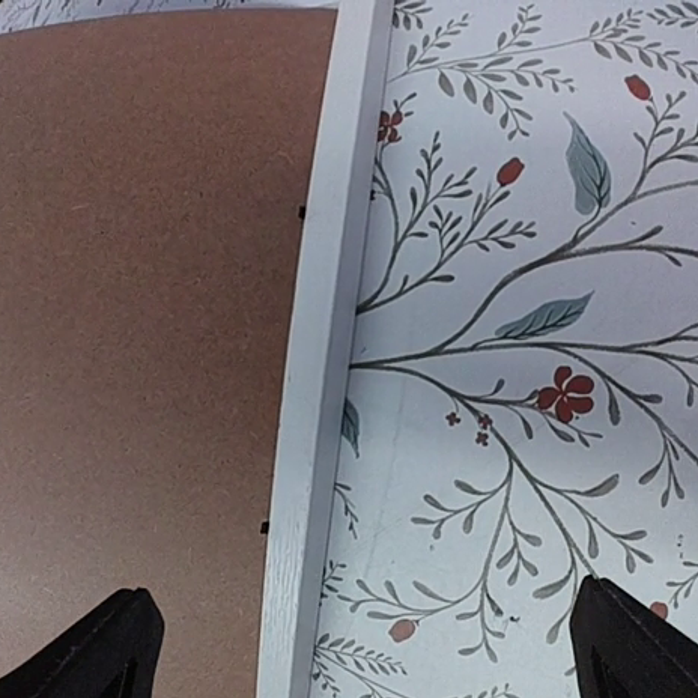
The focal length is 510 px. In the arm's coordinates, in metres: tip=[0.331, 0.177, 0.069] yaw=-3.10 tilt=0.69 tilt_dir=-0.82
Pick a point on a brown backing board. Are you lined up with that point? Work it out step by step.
Brown backing board: at (91, 184)
Where the gripper would land, going straight down: (459, 538)
Gap right in the picture: about -0.115 m
Gap up in the picture: about 0.123 m
Picture right, in the arm's axes = (cos(yaw), sin(yaw)) = (cos(-3.10), sin(-3.10)) = (-0.999, -0.042)
Picture up, in the arm's axes = (-sin(yaw), cos(yaw)) = (0.042, -0.999)
Move = gap right * picture right + gap up * picture up = -0.115 * (-0.999, -0.042) + 0.123 * (0.042, -0.999) = (0.120, -0.118) m
New position = tip + move = (0.331, 0.177) + (0.120, -0.118) = (0.451, 0.059) m
Distance to move = sqrt(0.120^2 + (-0.118)^2) = 0.168 m
Lined up (within 0.02 m)? 0.168 >= 0.02, so no
